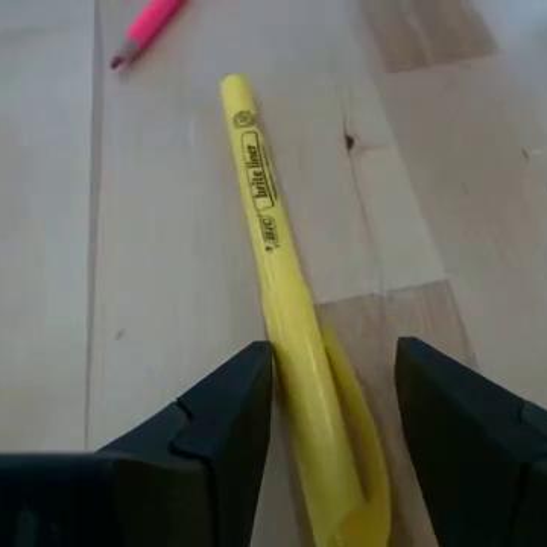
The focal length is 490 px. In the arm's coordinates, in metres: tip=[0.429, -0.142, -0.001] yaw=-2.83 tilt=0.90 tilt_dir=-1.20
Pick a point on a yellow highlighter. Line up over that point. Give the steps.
Yellow highlighter: at (347, 509)
Going straight down, the gripper lands at: (337, 364)
Offset right in the image: about 0.001 m
Offset up in the image: about -0.030 m
Image right, in the arm's axes = (cos(yaw), sin(yaw)) = (cos(-2.83), sin(-2.83)) = (-0.952, -0.307)
Image up, in the arm's axes = (-sin(yaw), cos(yaw)) = (0.307, -0.952)
Move = offset right * image right + offset up * image up = 0.001 * (-0.952, -0.307) + (-0.030) * (0.307, -0.952) = (-0.010, 0.028) m
Goal = tip + move = (0.429, -0.142) + (-0.010, 0.028) = (0.419, -0.114) m
Length of the move = sqrt((-0.010)^2 + 0.028^2) = 0.030 m
Lined up before the move (within 0.02 m)? 0.030 >= 0.02, so no
